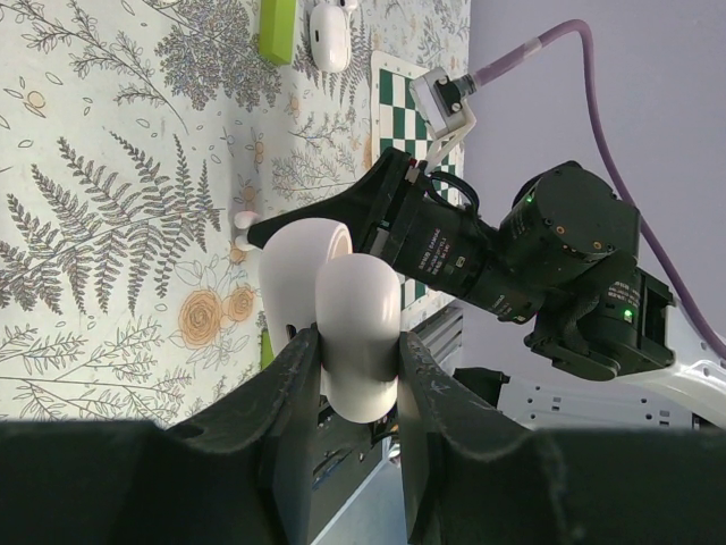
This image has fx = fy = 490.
(1) If I'm looking through this camera, how far away is the point at x=356, y=426?
Solution: 56.1cm
(2) distance from the point at x=182, y=353 to the point at x=356, y=426?
Solution: 29.4cm
(3) Compute the depth of the point at x=182, y=353 in camera coordinates.
Solution: 32.0cm
(4) Between the point at x=699, y=150 and the point at x=106, y=167, how far is it?
Solution: 81.2cm
